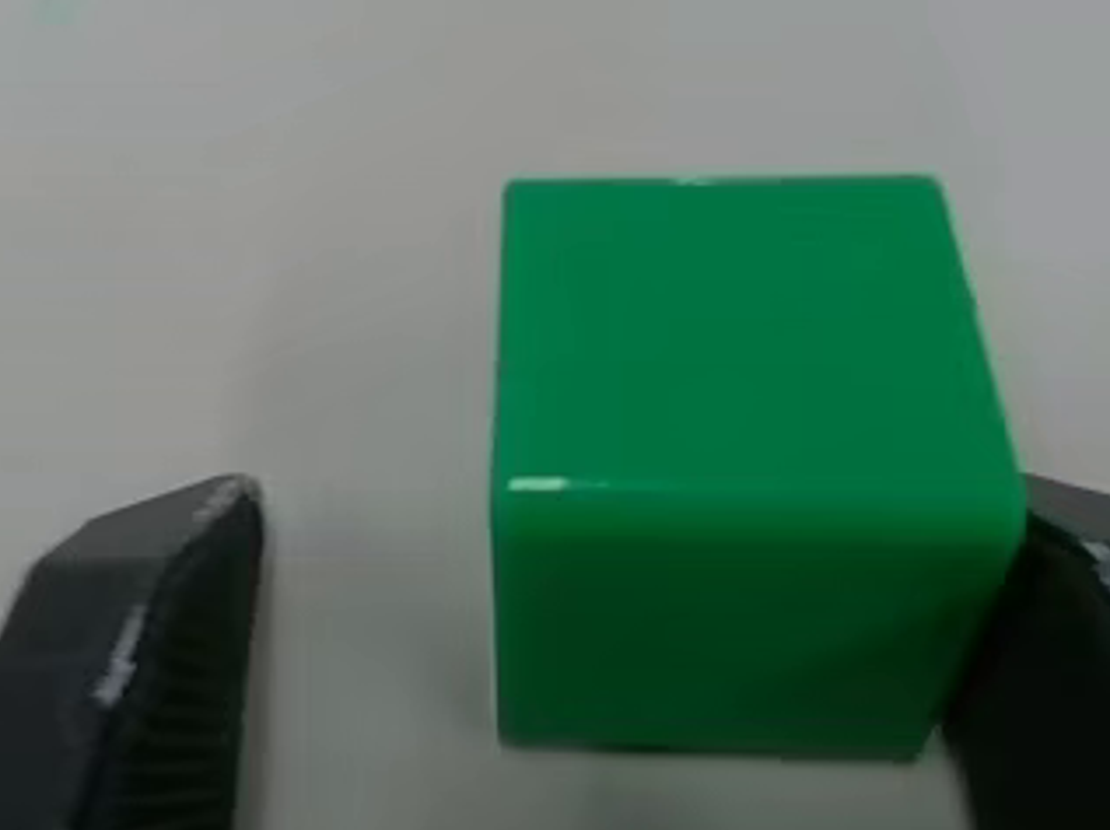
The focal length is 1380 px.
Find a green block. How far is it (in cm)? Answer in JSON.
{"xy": [744, 457], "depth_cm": 7.9}
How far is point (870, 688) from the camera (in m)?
0.089
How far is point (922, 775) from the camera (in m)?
0.095
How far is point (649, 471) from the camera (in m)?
0.079
